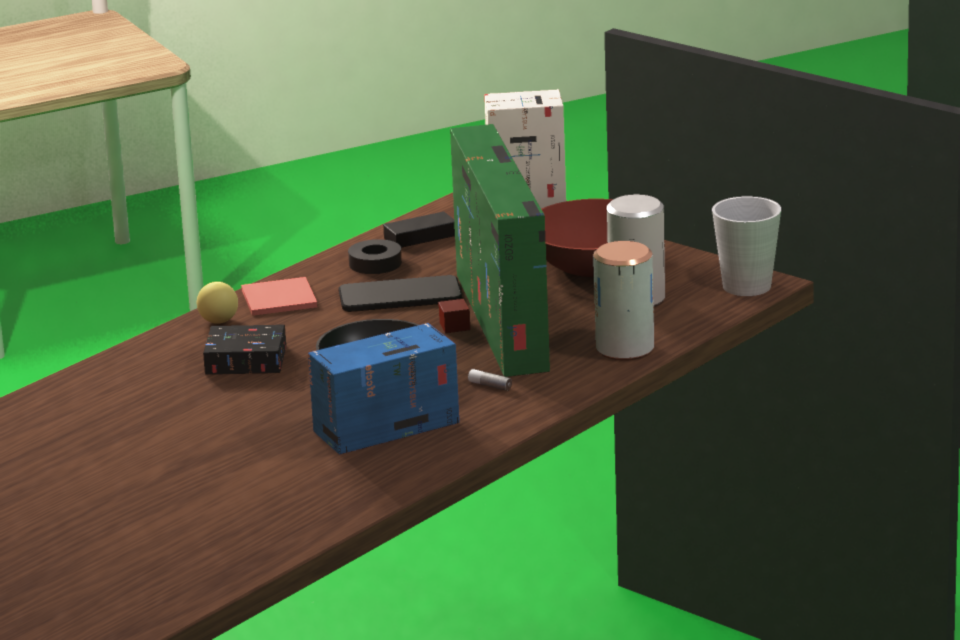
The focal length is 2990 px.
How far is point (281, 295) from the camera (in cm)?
356.7
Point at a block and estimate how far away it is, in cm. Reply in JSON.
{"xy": [454, 316], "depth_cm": 345.8}
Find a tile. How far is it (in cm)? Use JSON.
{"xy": [279, 296], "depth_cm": 356.5}
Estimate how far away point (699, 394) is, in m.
4.161
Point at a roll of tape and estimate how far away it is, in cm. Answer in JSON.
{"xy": [375, 256], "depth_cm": 363.5}
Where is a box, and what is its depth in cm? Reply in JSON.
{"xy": [420, 229], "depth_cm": 370.8}
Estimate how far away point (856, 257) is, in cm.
389.2
